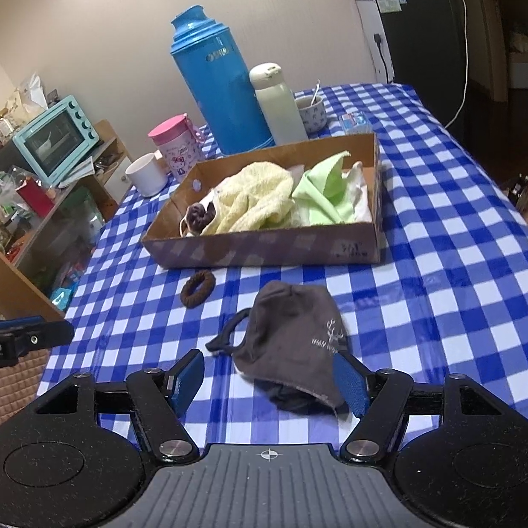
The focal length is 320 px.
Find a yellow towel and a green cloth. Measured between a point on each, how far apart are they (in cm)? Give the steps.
Yellow towel: pixel (251, 199), depth ≈ 42.3 cm
Green cloth: pixel (320, 191), depth ≈ 39.7 cm
Difference across the image ≈ 9.0 cm
Depth difference = 42.3 − 39.7 = 2.6 cm
Straight-line distance = √(difference across the image² + depth difference²) = √(9.0² + 2.6²) = 9.4 cm
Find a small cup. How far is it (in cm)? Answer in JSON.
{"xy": [313, 116], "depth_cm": 59.9}
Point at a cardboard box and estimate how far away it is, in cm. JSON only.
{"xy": [351, 243], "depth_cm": 34.6}
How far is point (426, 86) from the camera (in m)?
0.82
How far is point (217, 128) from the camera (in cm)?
60.0
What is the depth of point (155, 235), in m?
0.48
